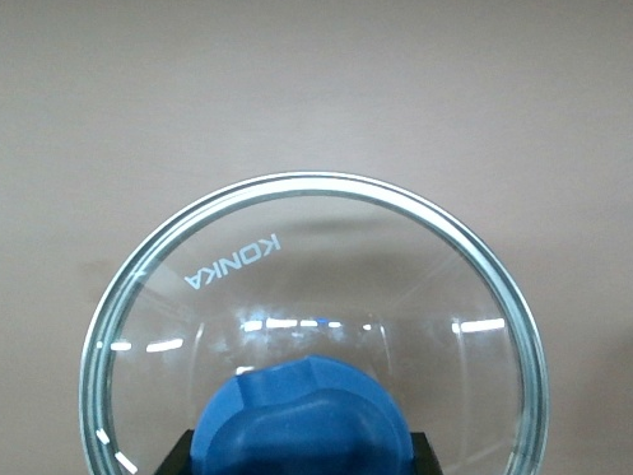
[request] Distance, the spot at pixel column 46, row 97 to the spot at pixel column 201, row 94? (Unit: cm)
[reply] About 10.4 centimeters
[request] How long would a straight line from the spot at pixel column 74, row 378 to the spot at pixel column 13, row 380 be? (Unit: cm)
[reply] About 4.4 centimeters
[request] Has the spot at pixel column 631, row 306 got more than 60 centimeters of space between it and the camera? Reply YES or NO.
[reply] NO
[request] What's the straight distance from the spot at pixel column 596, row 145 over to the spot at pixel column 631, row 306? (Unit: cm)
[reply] About 11.3 centimeters
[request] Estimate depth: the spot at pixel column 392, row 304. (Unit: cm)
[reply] About 29.7 centimeters
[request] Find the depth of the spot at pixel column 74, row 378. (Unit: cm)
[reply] About 34.6 centimeters
